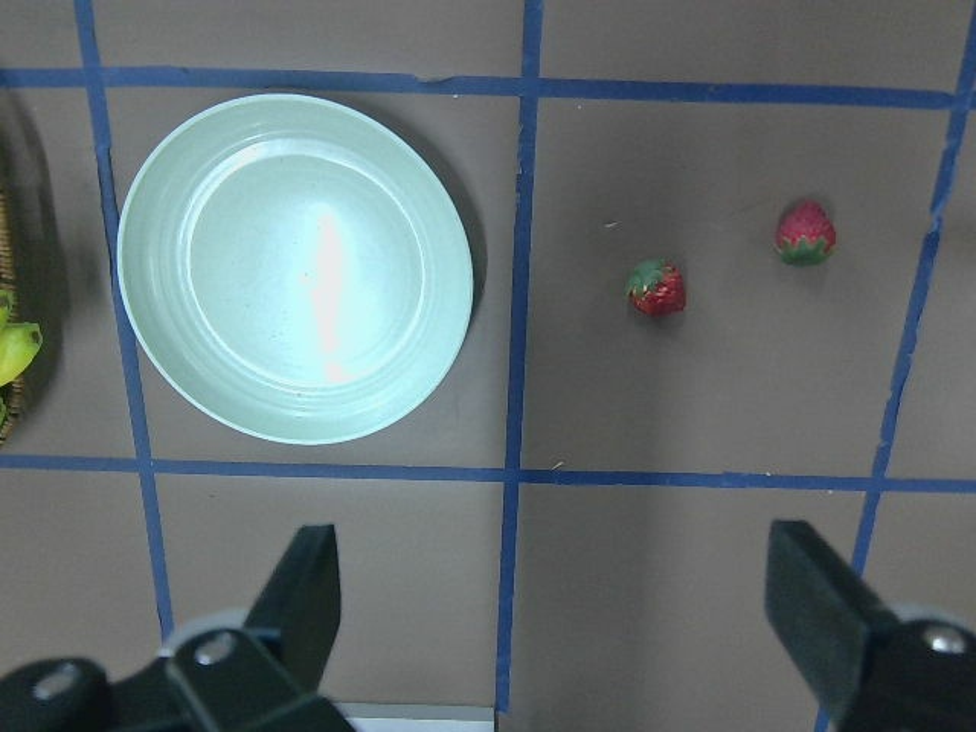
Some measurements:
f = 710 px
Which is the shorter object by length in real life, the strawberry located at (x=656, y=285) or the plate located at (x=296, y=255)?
strawberry
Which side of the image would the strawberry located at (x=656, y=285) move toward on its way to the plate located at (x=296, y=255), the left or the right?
left
